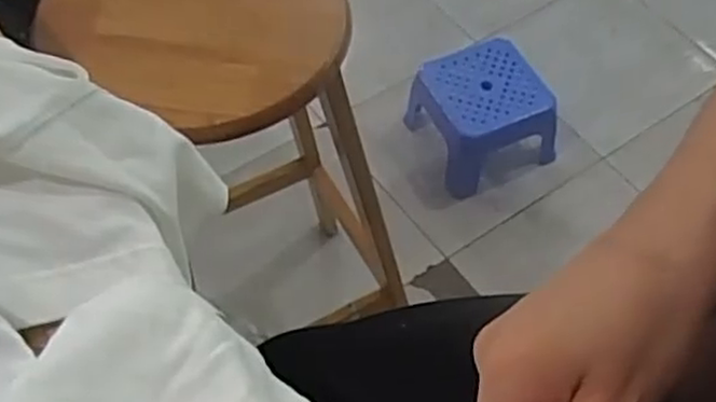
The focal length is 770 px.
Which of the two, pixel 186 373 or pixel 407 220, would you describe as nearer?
pixel 186 373

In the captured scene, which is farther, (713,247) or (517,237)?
(517,237)

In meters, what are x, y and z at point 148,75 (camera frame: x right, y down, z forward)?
(-0.181, -0.108, 0.709)

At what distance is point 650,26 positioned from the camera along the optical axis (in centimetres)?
175.7

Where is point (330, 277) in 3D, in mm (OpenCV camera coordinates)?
(-49, 144, 1438)

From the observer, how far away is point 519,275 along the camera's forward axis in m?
1.362

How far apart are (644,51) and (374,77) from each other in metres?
0.632

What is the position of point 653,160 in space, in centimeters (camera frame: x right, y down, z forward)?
(59.5, -8.3, 150.0)

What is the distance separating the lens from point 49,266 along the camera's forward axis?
18.36 inches

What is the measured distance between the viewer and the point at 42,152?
48.2cm

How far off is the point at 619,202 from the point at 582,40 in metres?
0.462

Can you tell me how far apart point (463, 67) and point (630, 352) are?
1271 mm

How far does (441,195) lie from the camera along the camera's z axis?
4.796ft

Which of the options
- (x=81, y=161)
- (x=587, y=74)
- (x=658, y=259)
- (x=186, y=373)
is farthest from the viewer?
(x=587, y=74)

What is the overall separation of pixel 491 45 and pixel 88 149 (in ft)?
3.572

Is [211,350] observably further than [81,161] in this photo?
No

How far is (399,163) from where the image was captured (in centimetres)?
147.7

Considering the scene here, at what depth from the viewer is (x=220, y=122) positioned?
26.39 inches

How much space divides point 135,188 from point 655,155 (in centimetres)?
125.8

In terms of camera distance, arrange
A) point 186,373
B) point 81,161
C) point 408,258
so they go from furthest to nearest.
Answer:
point 408,258, point 81,161, point 186,373

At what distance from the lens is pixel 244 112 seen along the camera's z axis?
2.216ft

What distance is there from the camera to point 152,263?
472 mm

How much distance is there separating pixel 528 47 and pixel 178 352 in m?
1.463
